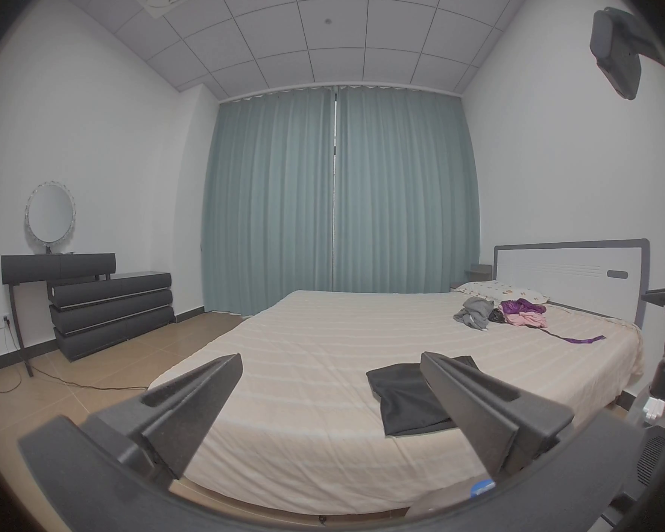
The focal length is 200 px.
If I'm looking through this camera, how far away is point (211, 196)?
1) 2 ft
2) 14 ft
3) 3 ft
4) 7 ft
4) 7 ft

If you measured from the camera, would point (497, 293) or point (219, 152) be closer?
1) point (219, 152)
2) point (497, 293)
2) point (497, 293)

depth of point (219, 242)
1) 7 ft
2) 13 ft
1) 7 ft

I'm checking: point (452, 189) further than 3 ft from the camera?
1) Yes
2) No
1) Yes

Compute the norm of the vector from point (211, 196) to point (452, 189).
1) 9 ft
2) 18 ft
1) 9 ft

